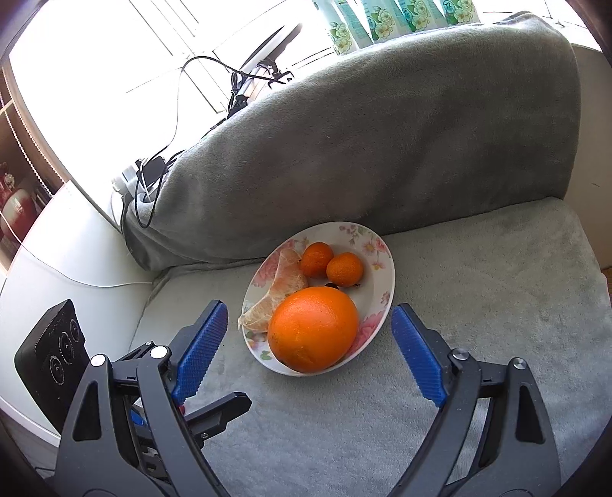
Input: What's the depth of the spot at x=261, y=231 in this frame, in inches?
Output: 12.1
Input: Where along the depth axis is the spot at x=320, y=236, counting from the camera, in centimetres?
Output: 28.8
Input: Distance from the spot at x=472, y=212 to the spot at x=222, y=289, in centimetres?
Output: 37.4
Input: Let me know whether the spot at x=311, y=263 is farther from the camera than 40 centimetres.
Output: no
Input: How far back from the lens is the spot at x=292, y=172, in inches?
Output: 9.0
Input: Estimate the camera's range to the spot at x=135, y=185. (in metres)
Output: 0.369
